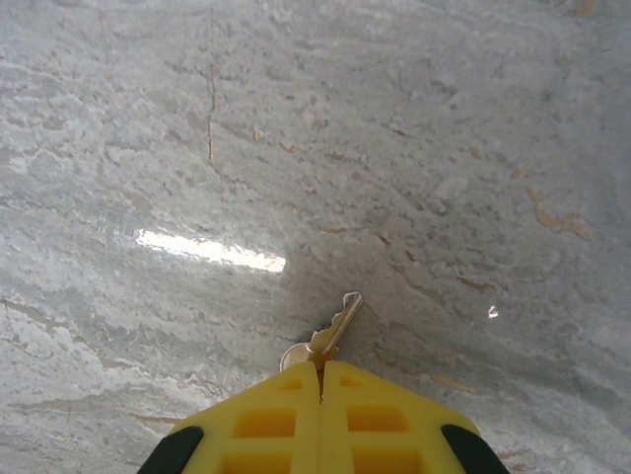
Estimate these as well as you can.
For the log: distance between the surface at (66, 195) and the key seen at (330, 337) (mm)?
Roughly 78 millimeters in a straight line.

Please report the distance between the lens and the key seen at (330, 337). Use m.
0.098 meters or so.

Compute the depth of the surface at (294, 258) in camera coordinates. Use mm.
It's about 94 millimeters away.

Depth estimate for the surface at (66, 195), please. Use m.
Roughly 0.099 meters from the viewpoint.

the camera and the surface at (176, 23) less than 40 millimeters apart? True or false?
false

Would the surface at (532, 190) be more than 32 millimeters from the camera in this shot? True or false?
true

